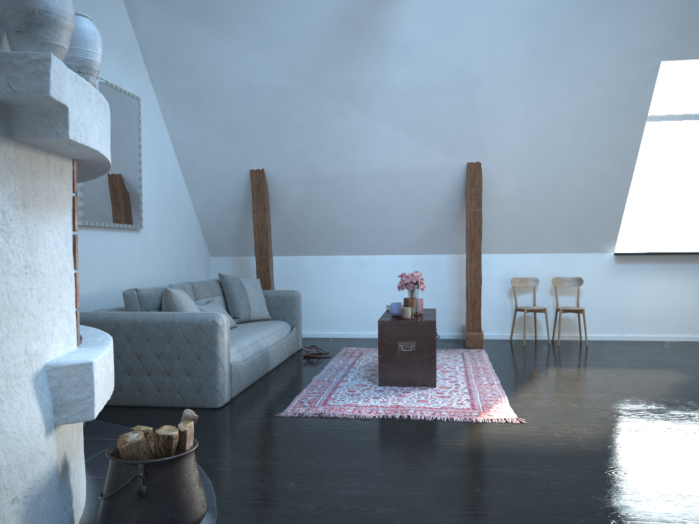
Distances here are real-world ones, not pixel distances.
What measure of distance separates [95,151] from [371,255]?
495 cm

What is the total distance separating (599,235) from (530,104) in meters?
1.77

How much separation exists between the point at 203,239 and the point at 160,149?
53.9 inches

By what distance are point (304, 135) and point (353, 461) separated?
381cm

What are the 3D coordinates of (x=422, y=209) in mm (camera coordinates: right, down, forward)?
(779, -555, 6429)

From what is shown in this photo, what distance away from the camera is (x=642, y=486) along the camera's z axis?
2.57 metres

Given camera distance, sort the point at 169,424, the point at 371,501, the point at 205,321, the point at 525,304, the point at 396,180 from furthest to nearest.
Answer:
1. the point at 525,304
2. the point at 396,180
3. the point at 205,321
4. the point at 169,424
5. the point at 371,501

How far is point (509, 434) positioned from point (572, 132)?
342cm

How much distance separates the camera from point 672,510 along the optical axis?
2.33 m

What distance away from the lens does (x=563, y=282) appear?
21.4ft

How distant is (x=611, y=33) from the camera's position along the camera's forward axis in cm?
502

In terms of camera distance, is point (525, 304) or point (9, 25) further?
point (525, 304)

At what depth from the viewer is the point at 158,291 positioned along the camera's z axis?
14.8 feet

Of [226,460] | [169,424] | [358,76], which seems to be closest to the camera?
[226,460]

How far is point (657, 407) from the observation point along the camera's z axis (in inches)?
150

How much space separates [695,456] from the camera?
9.60ft

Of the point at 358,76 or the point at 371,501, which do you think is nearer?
the point at 371,501

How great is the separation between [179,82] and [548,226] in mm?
4005

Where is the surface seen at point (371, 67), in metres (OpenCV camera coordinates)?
(0.20, -1.74, 5.43)

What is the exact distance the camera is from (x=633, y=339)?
257 inches

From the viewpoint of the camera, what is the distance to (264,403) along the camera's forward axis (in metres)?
4.03

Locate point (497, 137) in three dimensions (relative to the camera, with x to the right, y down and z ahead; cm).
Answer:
(141, -119, 577)

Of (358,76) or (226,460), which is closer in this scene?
(226,460)
